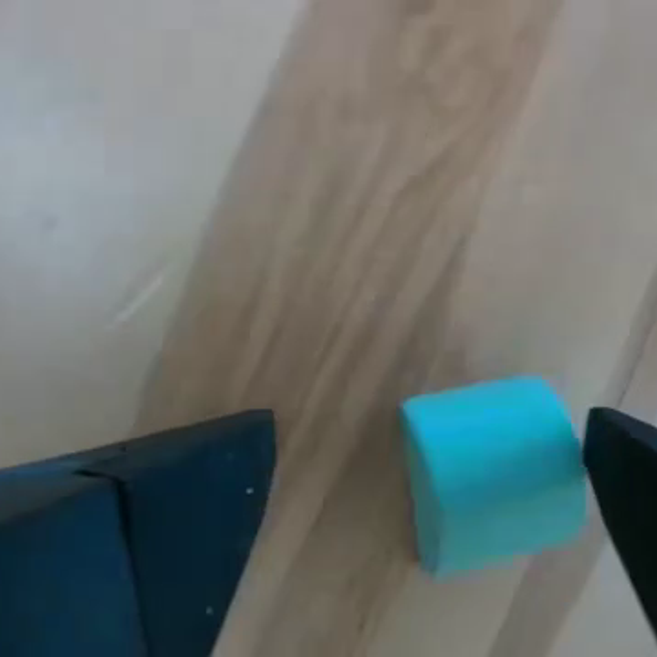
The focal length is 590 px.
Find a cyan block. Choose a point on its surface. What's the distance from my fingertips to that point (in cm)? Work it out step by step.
Where the fingertips would meet: at (427, 438), depth: about 11.0 cm
Cyan block: at (493, 469), depth: about 10.8 cm
Forward = object depth - fingertip depth = 10.8 - 11.0 = -0.2 cm
Right of the fingertips: about 1.2 cm
Down from the fingertips: about 0.6 cm
Straight-line distance = sqrt(forward^2 + right^2 + down^2) = sqrt((-0.2)^2 + 1.2^2 + 0.6^2) = 1.4 cm
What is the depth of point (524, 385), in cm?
11.7
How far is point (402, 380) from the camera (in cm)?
12.0
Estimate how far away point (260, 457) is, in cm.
10.0
